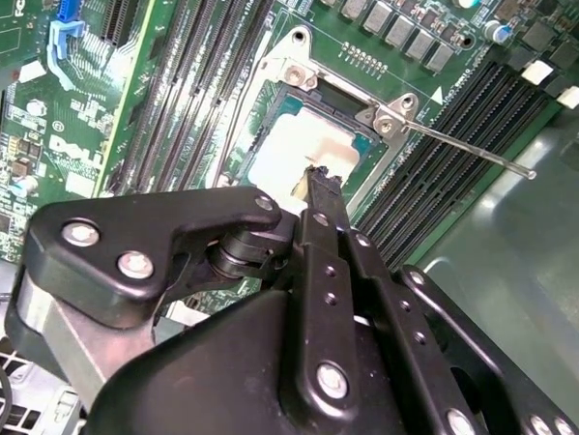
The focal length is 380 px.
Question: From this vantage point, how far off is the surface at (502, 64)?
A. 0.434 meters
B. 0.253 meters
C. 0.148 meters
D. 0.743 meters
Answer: C

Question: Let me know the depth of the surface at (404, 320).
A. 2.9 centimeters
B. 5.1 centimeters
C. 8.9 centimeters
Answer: C

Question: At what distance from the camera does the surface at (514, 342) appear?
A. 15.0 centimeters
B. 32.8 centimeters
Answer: A

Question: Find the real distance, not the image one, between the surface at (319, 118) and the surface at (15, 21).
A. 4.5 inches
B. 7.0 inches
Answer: A

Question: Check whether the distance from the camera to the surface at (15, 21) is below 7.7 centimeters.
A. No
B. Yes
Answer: A

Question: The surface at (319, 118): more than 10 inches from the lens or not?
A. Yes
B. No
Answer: B

